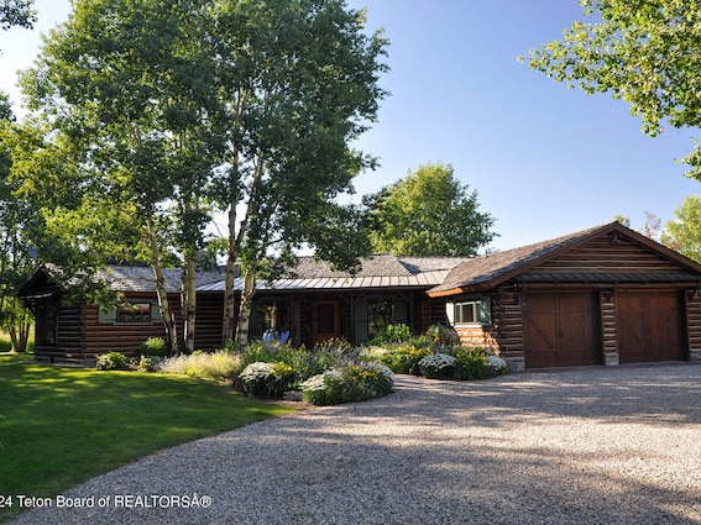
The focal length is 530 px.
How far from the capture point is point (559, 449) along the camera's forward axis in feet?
21.7

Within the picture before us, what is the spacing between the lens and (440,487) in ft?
17.3

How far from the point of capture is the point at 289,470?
6.10 m

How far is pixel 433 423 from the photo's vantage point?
8.52 m

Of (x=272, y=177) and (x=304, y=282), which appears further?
(x=304, y=282)

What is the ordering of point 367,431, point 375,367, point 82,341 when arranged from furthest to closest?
point 82,341, point 375,367, point 367,431

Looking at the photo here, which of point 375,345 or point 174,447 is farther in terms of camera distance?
point 375,345

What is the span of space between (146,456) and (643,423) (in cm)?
726

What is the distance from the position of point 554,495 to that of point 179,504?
357 cm

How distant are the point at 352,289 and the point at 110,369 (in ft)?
31.2

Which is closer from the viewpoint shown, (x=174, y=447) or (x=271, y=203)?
(x=174, y=447)

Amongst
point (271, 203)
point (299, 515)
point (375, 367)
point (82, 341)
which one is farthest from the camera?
point (82, 341)

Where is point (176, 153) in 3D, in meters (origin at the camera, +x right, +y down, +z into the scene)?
(-5.65, -3.53, 17.38)

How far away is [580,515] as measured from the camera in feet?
14.7

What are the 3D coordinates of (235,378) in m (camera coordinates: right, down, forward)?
(-2.85, 2.88, 13.25)

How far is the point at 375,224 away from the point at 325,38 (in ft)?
21.1

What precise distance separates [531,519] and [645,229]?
63193 millimetres

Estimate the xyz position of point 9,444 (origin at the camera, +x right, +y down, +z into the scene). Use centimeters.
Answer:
(-469, 250, 743)

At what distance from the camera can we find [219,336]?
2425 cm

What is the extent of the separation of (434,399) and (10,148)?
640 inches

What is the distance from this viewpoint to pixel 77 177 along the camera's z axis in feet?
54.5

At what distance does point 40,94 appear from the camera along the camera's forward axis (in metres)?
16.6

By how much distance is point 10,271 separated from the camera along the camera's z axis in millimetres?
30341
